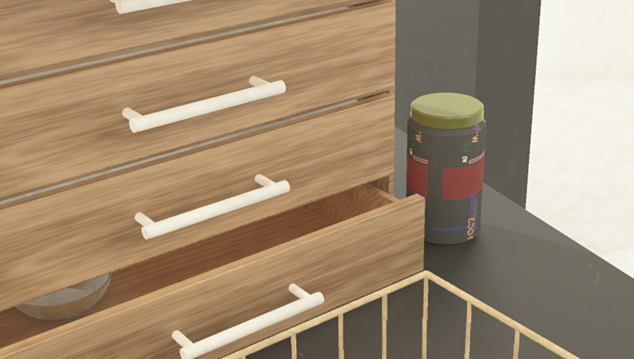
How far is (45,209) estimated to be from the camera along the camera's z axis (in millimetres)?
740

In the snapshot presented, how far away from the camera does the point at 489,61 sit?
7.170 ft

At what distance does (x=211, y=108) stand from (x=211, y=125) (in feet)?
0.166

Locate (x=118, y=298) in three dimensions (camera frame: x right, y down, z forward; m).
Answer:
(-0.197, 0.117, 0.932)

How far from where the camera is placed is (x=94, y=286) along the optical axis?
0.935 m

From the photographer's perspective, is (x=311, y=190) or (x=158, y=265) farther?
(x=158, y=265)

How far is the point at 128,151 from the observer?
0.768 metres

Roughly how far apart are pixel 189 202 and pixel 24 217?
0.147m

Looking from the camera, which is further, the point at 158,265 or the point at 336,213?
the point at 336,213

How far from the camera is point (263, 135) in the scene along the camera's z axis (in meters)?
0.847

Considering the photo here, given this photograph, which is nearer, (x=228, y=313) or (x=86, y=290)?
(x=228, y=313)

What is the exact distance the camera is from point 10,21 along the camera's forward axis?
0.674 metres

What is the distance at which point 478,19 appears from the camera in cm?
212.8

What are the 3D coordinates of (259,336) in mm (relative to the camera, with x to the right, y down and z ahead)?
(-52, 144, 859)

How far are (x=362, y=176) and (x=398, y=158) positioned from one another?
32.1 centimetres

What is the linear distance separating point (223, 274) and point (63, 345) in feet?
0.482

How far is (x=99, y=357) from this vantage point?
0.759 m
